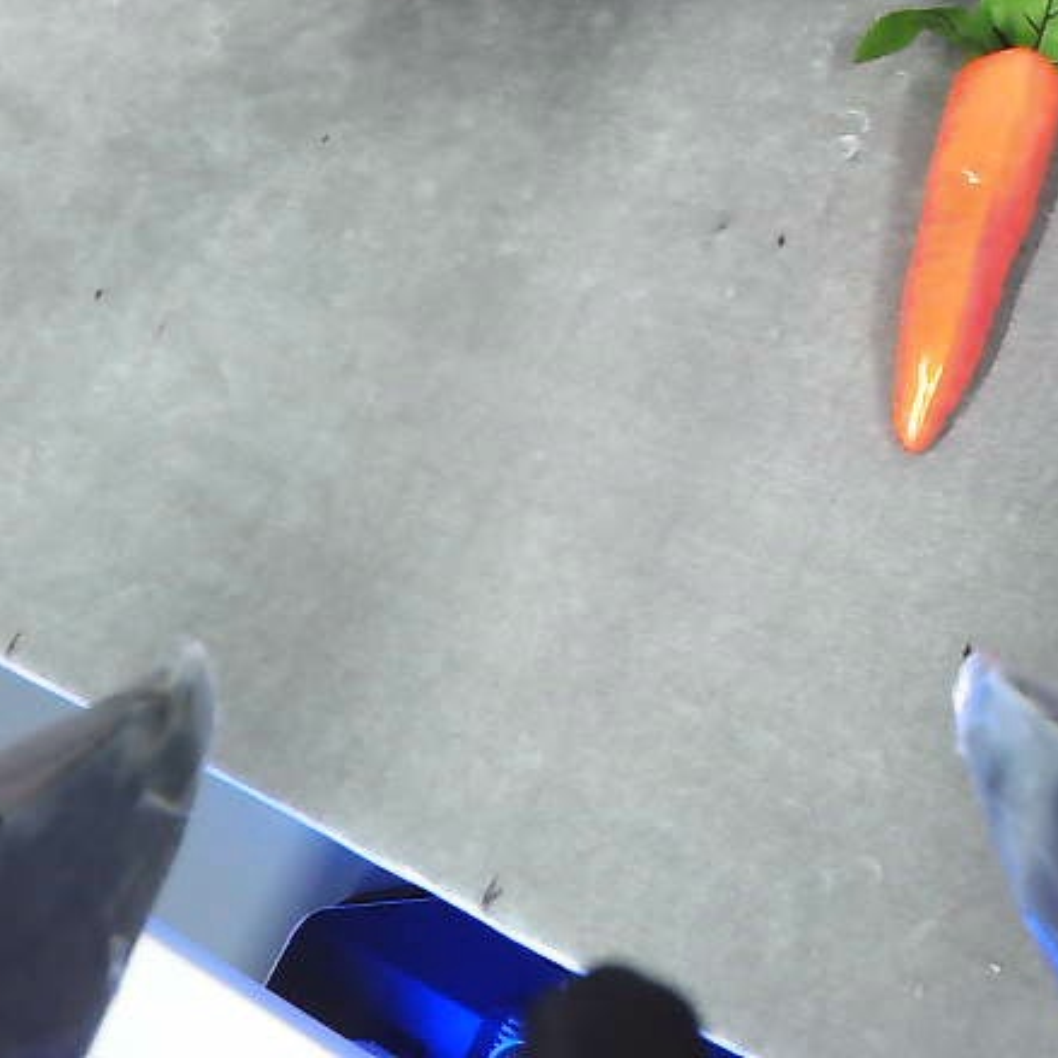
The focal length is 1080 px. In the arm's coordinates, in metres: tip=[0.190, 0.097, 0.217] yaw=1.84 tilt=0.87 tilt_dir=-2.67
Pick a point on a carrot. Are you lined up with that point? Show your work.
Carrot: at (974, 203)
Where the gripper would land if lowered vertically: (754, 890)
Offset right in the image: about 0.086 m
Offset up in the image: about 0.203 m
Image right, in the arm's axes = (cos(yaw), sin(yaw)) = (cos(1.84), sin(1.84)) = (-0.266, 0.964)
Image up, in the arm's axes = (-sin(yaw), cos(yaw)) = (-0.964, -0.266)
Move = offset right * image right + offset up * image up = 0.086 * (-0.266, 0.964) + 0.203 * (-0.964, -0.266) = (-0.219, 0.029) m
New position = tip + move = (0.190, 0.097) + (-0.219, 0.029) = (-0.029, 0.126) m
Length of the move = sqrt((-0.219)^2 + 0.029^2) = 0.221 m
Lined up (within 0.02 m)? 0.221 >= 0.02, so no
